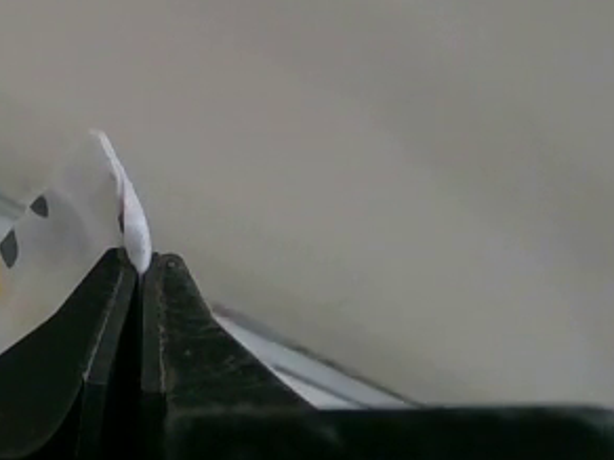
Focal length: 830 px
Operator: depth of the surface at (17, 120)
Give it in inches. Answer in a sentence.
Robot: The distance from the camera to the surface at (17, 120) is 20.7 in.
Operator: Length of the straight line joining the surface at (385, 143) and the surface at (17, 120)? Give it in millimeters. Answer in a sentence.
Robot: In the real scene, the surface at (385, 143) and the surface at (17, 120) are separated by 244 mm, point to point.
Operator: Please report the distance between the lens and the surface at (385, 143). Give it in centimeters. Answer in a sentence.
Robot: From the lens, the surface at (385, 143) is about 55.0 cm away.
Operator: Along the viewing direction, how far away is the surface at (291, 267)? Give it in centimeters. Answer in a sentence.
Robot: The camera sees the surface at (291, 267) at a depth of 64.8 cm.
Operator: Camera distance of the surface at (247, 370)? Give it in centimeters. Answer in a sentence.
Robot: The surface at (247, 370) appears at a camera distance of 9.1 cm.
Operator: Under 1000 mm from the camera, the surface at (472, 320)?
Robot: yep
